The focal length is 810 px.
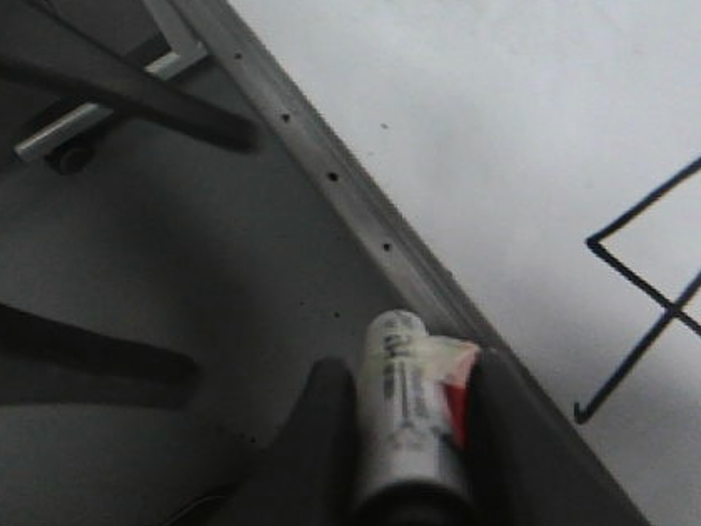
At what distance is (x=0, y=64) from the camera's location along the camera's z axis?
0.525ft

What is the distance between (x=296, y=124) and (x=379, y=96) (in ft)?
0.126

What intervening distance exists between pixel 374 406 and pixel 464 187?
0.152 meters

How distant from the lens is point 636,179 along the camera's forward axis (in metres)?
0.210

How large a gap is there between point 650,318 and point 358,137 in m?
0.114

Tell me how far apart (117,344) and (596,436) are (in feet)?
0.442

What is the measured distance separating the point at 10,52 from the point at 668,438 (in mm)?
182

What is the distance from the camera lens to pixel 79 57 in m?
0.159

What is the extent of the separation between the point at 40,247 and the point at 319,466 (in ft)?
4.270

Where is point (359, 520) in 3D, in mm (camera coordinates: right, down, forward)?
(1, 27, 90)

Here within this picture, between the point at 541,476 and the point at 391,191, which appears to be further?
the point at 391,191

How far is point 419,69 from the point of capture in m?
0.252

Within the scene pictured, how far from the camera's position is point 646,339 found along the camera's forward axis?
8.52 inches

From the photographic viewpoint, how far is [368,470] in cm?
9.5

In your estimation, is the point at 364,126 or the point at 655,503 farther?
the point at 364,126

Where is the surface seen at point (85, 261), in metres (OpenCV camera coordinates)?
(-0.395, -0.005, 1.272)

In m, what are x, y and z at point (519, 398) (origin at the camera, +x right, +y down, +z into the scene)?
(0.020, 0.016, 0.098)

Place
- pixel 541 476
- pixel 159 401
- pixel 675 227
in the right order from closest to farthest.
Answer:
pixel 541 476, pixel 159 401, pixel 675 227

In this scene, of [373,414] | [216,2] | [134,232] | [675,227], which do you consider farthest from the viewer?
[134,232]

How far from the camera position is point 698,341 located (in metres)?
0.207

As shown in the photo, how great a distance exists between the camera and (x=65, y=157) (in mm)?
1317

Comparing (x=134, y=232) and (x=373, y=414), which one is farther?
(x=134, y=232)

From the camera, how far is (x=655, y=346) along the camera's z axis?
215mm
